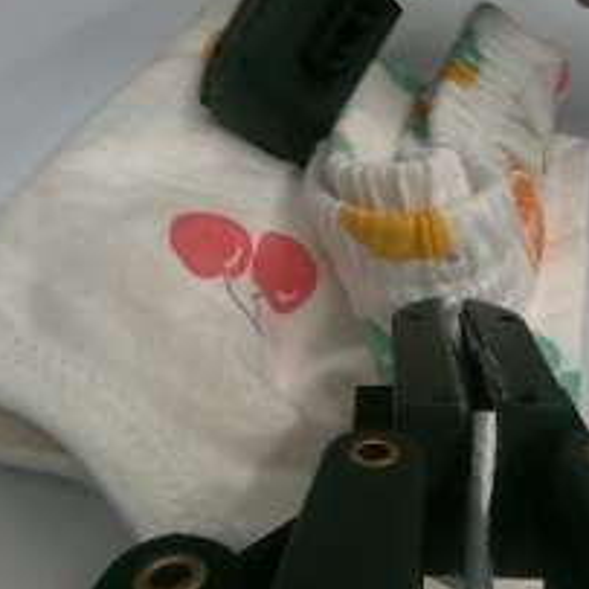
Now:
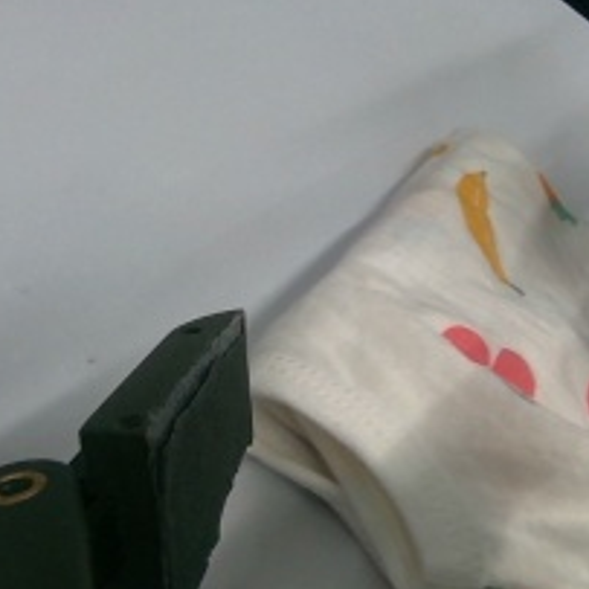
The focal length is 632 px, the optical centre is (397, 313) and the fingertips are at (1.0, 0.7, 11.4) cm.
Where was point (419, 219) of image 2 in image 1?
[142, 102]
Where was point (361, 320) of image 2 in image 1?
[42, 247]
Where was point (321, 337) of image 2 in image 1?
out of view
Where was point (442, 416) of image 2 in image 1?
[157, 344]
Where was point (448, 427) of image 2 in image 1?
[166, 357]
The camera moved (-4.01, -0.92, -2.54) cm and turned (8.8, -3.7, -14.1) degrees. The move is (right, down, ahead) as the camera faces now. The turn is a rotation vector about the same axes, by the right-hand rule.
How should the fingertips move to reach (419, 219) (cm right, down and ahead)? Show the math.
In image 1: (142, 102)
Lens distortion: small
Without the rotation = (142, 102) rotated by (-8.8, 3.7, 14.1) degrees = (241, 161)
Parallax in x = 241 - 419 = -178 px
Pixels from centre = 241 - 397 = -156 px
Depth = (focal length * move right - pixels from centre * move ahead) / parallax = (632 * (-4.01) - (-156) * (-2.54)) / (-178) = (-2534.32 - 396.24) / (-178) = -2930.56 / (-178) = 16.5 cm
Right of the camera = (x - centre x) * depth / focal length = (419 - 397) * 16.5 / 632 = 0.6 cm
Down from the camera = (y - centre y) * depth / focal length = (219 - 313) * 16.5 / 632 = -2.5 cm
Offset = (right, down, depth) - fingertips = (0.6, -2.5, 16.5) - (1.0, 0.7, 11.4) = (-0.4, -3.2, 5.1) cm
Between the fingers? no
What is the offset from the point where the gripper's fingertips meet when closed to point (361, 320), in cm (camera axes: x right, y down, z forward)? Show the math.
In image 1: (42, 247)
Lens distortion: small
Without the rotation = (42, 247) rotated by (-8.8, 3.7, 14.1) degrees = (112, 268)
Parallax in x = 112 - 361 = -249 px
Pixels from centre = 112 - 397 = -285 px
Depth = (focal length * move right - pixels from centre * move ahead) / parallax = (632 * (-4.01) - (-285) * (-2.54)) / (-249) = (-2534.32 - 723.9) / (-249) = -3258.22 / (-249) = 13.1 cm
Right of the camera = (x - centre x) * depth / focal length = (361 - 397) * 13.1 / 632 = -0.7 cm
Down from the camera = (y - centre y) * depth / focal length = (320 - 313) * 13.1 / 632 = 0.1 cm
Offset = (right, down, depth) - fingertips = (-0.7, 0.1, 13.1) - (1.0, 0.7, 11.4) = (-1.7, -0.6, 1.7) cm
Between the fingers? no
